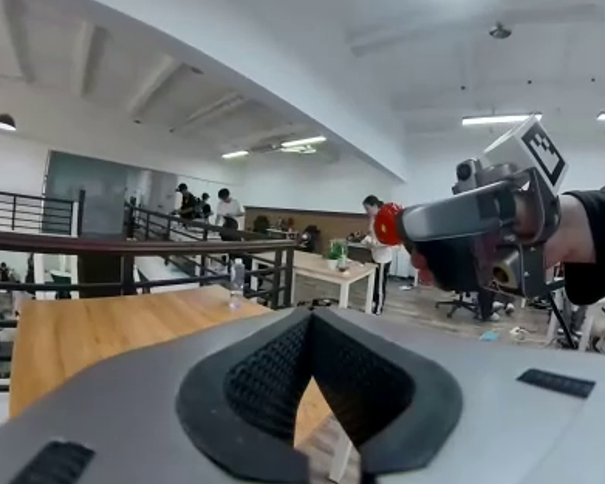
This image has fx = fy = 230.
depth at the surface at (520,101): 1.66 metres
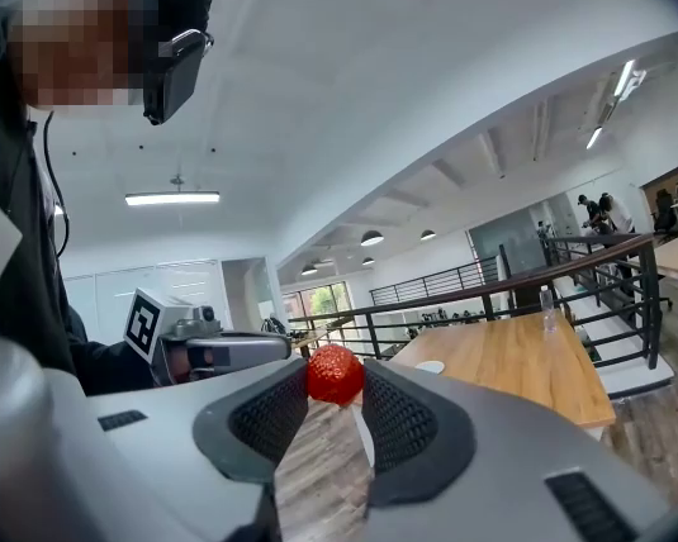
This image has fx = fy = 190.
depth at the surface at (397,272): 6.18 metres
